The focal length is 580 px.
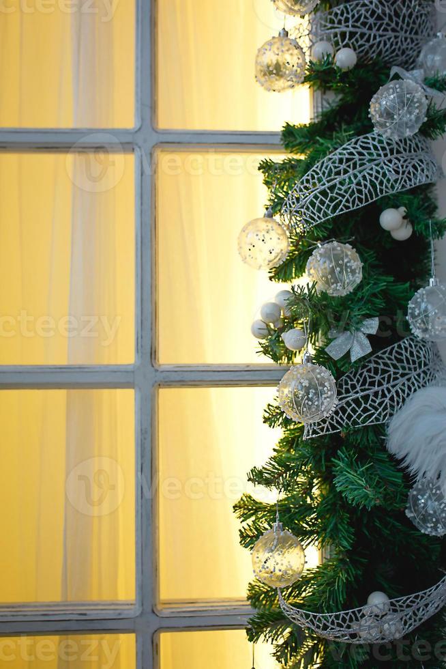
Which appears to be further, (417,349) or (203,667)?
(203,667)

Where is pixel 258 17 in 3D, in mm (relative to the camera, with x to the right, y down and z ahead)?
(64, -578, 1062)

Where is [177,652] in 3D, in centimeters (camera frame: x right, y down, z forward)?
(-8, 55, 101)

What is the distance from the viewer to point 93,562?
1.00 meters

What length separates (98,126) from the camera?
1041 mm

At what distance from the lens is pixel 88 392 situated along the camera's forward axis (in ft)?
3.34

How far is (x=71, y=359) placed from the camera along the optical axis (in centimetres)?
102

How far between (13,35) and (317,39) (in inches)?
21.6

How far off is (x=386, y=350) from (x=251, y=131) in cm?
49

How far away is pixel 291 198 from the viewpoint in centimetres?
82

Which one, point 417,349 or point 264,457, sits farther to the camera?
point 264,457

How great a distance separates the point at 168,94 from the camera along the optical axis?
1051 mm

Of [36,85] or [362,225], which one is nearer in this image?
[362,225]

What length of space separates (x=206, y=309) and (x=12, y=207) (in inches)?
15.3

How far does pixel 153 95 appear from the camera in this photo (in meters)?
1.04

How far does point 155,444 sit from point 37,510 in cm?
23

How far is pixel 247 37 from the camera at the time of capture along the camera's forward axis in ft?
3.48

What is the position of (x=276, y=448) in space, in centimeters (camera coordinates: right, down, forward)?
(9, 19, 96)

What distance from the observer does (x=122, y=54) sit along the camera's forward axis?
105 cm

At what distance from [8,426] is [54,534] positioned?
7.9 inches

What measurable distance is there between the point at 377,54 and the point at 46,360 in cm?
73
